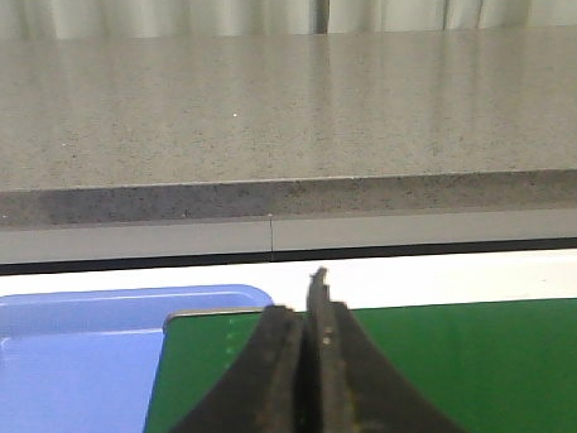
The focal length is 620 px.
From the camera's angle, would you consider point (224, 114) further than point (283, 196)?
Yes

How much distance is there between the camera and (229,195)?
60.0 cm

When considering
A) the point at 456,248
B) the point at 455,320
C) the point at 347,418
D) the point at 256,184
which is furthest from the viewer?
the point at 456,248

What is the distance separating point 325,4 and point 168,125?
551mm

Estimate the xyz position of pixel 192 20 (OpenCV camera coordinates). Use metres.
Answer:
(-0.182, -0.372, 1.177)

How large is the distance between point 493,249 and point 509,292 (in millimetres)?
73

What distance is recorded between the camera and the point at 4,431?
0.455 metres

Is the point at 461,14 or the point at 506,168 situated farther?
the point at 461,14

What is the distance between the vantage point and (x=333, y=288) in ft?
1.969

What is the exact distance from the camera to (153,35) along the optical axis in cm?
115.1

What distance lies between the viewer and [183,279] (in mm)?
618

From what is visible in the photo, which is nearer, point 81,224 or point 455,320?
point 455,320

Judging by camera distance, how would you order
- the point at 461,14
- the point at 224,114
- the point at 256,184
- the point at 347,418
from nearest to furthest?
the point at 347,418 < the point at 256,184 < the point at 224,114 < the point at 461,14

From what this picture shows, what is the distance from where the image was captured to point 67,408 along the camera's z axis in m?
0.471

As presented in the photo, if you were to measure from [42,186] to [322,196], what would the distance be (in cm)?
26.6

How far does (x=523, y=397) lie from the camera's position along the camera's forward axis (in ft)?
1.231

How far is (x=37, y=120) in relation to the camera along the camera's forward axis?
30.00 inches

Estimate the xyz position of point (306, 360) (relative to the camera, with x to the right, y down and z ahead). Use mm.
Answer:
(3, 25, 107)

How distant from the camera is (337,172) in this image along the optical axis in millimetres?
606

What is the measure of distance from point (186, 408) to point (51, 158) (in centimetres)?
37.3

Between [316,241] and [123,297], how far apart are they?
7.89 inches

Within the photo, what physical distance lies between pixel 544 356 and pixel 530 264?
0.232m

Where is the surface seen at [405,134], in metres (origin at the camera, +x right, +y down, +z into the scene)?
(0.132, -0.092, 0.692)
